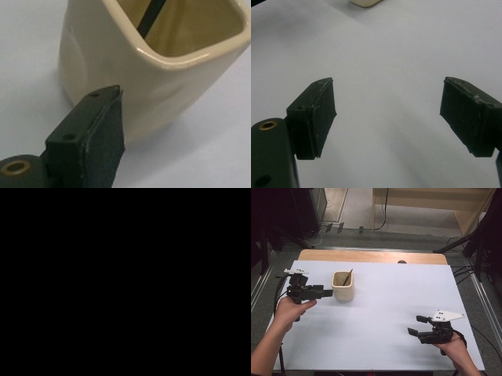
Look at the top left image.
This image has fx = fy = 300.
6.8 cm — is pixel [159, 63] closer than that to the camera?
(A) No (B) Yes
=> (A) No
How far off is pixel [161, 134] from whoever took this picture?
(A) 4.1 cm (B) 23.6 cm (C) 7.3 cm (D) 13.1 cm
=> (B) 23.6 cm
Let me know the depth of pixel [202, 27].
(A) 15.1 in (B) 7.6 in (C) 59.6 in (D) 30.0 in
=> (B) 7.6 in
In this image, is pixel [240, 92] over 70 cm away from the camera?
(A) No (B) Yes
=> (A) No
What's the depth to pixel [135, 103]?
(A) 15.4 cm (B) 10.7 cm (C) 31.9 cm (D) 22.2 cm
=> (A) 15.4 cm
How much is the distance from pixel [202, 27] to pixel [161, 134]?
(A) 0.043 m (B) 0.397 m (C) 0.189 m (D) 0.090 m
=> (D) 0.090 m
